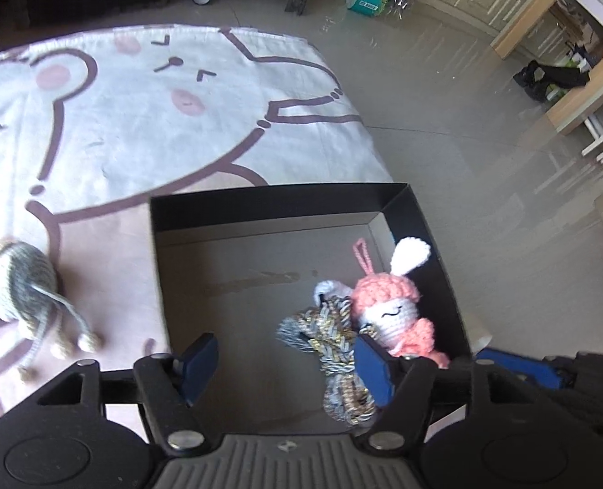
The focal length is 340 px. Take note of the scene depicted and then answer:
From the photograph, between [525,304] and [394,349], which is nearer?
[394,349]

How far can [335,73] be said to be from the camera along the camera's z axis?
72.6 cm

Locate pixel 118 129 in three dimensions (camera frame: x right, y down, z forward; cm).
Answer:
(-17.2, -11.2, 27.7)

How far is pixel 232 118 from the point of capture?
0.325 metres

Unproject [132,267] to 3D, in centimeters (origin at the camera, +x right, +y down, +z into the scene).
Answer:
(-12.5, 1.6, 23.0)

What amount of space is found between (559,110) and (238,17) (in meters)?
1.498

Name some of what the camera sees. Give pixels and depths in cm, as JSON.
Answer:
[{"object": "grey knitted toy", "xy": [23, 285], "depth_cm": 15.7}]

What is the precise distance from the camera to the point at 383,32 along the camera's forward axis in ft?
3.098

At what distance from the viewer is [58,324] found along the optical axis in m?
0.191

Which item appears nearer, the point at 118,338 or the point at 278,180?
the point at 118,338

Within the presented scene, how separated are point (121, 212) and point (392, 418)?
0.250m

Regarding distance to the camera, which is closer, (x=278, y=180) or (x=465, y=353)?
(x=465, y=353)

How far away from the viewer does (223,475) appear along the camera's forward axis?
4.8cm

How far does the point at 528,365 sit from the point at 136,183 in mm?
311

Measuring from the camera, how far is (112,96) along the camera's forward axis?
0.956ft

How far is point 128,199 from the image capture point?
25.1 centimetres

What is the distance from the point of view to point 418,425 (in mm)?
63

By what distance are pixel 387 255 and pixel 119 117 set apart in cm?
28.8
